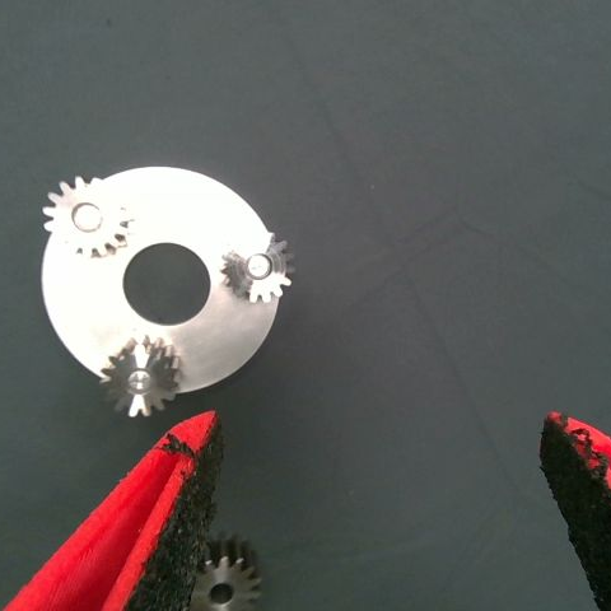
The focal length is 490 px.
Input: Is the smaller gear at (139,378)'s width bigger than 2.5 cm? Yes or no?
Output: yes
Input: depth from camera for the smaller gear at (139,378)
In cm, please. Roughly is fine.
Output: 28
